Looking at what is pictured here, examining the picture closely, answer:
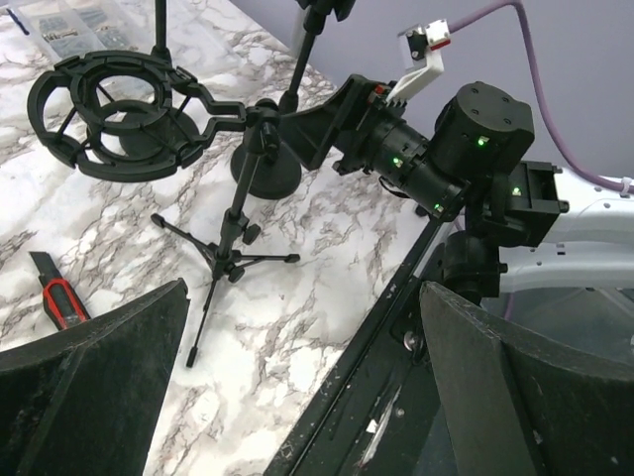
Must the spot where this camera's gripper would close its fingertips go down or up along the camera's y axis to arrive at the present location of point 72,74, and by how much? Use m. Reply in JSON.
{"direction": "up", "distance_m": 0.114}

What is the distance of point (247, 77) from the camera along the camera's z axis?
2.239ft

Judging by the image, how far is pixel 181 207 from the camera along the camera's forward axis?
52.7 cm

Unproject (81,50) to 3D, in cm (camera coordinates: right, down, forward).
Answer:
(-35.5, -28.7, 57.3)

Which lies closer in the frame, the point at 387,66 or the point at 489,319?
the point at 489,319

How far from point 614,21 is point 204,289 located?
63.7 centimetres

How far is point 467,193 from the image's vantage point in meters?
0.369

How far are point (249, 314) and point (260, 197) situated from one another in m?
0.179

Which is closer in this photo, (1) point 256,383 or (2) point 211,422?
(2) point 211,422

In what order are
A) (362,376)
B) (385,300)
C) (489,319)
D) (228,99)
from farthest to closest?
(228,99), (385,300), (362,376), (489,319)

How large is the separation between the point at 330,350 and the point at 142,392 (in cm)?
41.1

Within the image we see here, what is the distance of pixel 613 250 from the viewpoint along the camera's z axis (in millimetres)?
423

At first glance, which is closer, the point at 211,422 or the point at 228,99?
the point at 211,422

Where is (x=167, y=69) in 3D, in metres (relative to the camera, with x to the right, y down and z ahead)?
(-0.096, -0.109, 0.243)

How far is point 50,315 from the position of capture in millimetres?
403

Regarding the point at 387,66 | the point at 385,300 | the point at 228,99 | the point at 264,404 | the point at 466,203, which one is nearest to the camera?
the point at 466,203

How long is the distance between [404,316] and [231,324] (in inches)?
9.73

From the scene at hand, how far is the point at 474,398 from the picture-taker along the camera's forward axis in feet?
0.324

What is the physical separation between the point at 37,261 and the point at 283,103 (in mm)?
334

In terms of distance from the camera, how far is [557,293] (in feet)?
2.280

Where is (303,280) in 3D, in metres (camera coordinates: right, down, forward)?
(-0.022, 0.052, 0.539)

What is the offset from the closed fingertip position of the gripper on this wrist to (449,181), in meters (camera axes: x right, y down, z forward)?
(0.128, -0.076, 0.214)

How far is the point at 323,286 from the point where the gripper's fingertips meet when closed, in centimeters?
39.9

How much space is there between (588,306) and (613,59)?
0.421 m

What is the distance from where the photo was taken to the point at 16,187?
0.464 meters

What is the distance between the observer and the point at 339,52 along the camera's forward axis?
74.2 centimetres

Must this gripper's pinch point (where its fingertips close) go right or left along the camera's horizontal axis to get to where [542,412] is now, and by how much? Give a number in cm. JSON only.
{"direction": "right", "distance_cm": 4.6}
